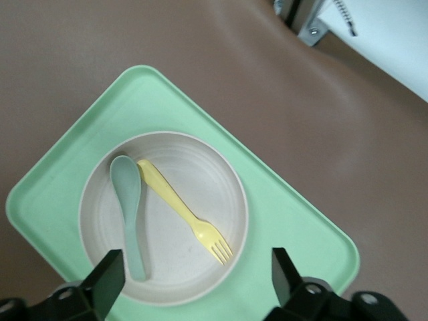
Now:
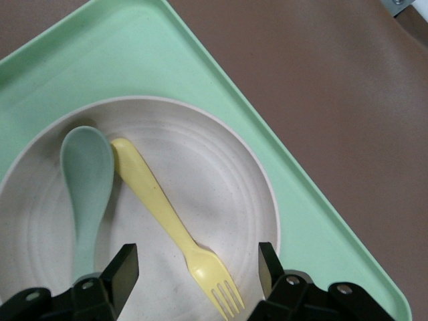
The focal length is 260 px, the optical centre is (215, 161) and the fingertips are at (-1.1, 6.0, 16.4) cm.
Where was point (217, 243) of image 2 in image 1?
[211, 217]
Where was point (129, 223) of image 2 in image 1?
[154, 210]
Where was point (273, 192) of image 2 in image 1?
[240, 182]
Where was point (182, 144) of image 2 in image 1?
[180, 157]
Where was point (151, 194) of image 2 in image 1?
[165, 191]
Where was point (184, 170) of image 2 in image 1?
[183, 173]
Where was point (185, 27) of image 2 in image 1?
[172, 84]
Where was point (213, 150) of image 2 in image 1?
[200, 157]
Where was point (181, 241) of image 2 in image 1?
[187, 218]
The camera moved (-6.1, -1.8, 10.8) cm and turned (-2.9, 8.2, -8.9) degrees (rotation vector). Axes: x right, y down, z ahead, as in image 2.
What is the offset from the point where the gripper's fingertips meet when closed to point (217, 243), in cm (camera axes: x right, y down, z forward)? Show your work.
In image 1: (211, 217)
Lens distortion: small
Corrected for the turn = (211, 217) rotated by (2.9, -8.2, 8.9) degrees = (166, 200)
Disparity in x = 166 - 217 = -51 px
Pixels from centre = 166 - 215 = -49 px
Depth = (focal length * move right - pixels from centre * move ahead) / disparity = (260 * (-6.1) - (-49) * 10.8) / (-51) = (-1586 - (-529.2)) / (-51) = -1056.8 / (-51) = 20.7 cm
Right of the camera = (x - centre x) * depth / focal length = (217 - 215) * 20.7 / 260 = 0.2 cm
Down from the camera = (y - centre y) * depth / focal length = (243 - 161) * 20.7 / 260 = 6.5 cm
Offset = (right, down, depth) - fingertips = (0.2, 6.5, 20.7) - (-1.1, 6.0, 16.4) = (1.3, 0.5, 4.3) cm
If I closed now, would that point be between the fingertips? no
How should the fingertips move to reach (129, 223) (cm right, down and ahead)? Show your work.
In image 1: (154, 210)
Lens distortion: small
Corrected for the turn = (154, 210) rotated by (2.9, -8.2, 8.9) degrees = (108, 185)
Disparity in y = 185 - 223 = -38 px
Pixels from centre = 185 - 161 = 24 px
Depth = (focal length * move down - pixels from centre * move ahead) / disparity = (260 * (-1.8) - 24 * 10.8) / (-38) = (-468 - 259.2) / (-38) = -727.2 / (-38) = 19.1 cm
Right of the camera = (x - centre x) * depth / focal length = (129 - 215) * 19.1 / 260 = -6.3 cm
Down from the camera = (y - centre y) * depth / focal length = (223 - 161) * 19.1 / 260 = 4.6 cm
Offset = (right, down, depth) - fingertips = (-6.3, 4.6, 19.1) - (-1.1, 6.0, 16.4) = (-5.2, -1.4, 2.7) cm
If I closed now, would that point be between the fingertips? no
